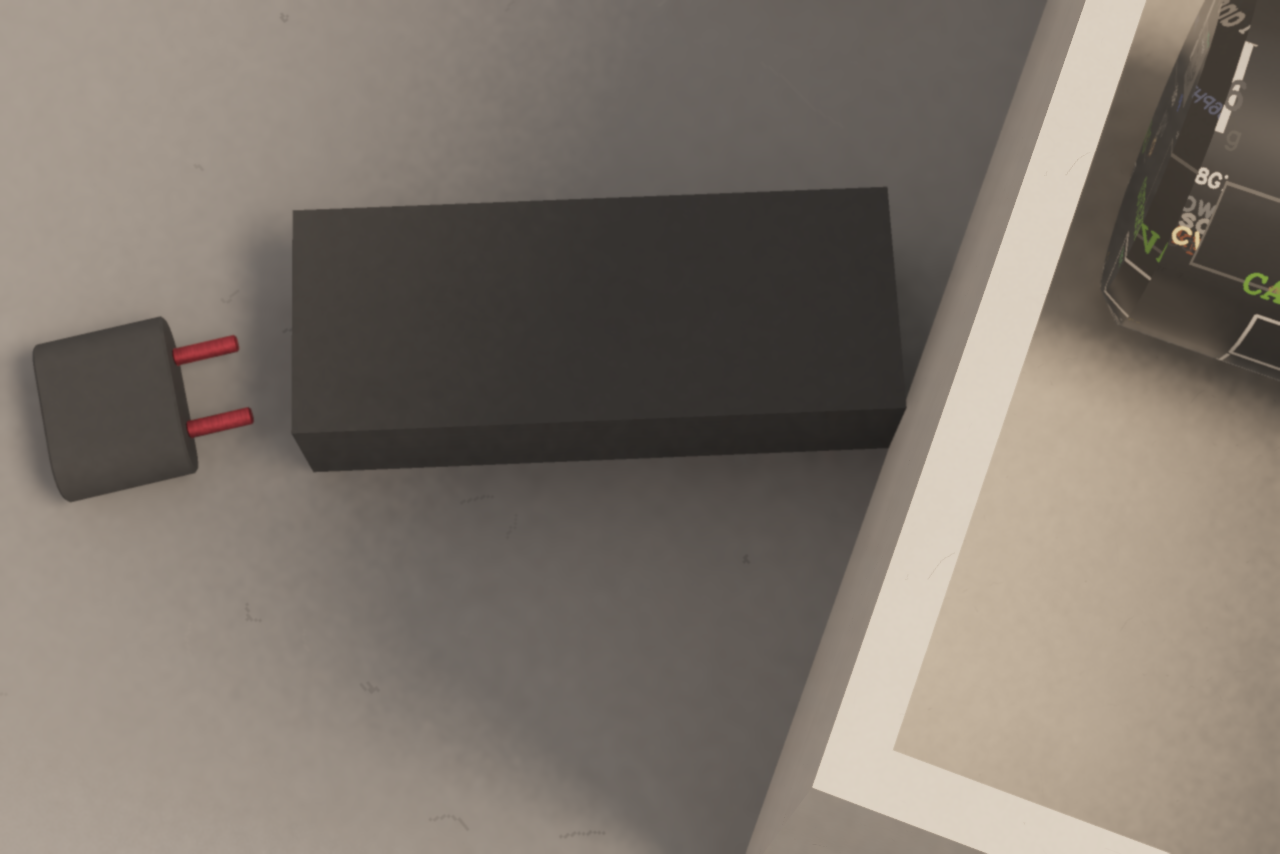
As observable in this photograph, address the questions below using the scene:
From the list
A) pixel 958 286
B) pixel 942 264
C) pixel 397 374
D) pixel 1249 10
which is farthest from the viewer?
pixel 942 264

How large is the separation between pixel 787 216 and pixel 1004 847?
24.8 centimetres

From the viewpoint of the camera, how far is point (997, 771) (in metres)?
0.469

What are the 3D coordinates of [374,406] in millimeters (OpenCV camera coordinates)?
(-61, -5, 462)

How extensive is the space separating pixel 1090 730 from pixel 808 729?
151 millimetres

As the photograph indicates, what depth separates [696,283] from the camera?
0.471 metres

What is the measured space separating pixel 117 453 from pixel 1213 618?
263 mm

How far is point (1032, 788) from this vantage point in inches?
18.40

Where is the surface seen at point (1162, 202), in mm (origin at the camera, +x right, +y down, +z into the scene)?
(112, -48, 433)

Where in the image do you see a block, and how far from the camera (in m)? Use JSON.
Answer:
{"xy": [595, 329], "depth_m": 0.467}

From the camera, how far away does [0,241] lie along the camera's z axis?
1.669ft

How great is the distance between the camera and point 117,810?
0.468m

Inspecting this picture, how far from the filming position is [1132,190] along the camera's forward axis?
19.18 inches

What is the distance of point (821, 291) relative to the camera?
0.470 m

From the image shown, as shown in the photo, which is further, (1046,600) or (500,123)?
(500,123)

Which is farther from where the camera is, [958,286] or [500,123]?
[500,123]

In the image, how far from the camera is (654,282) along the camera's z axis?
471 mm

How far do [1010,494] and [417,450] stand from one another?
14.3 cm
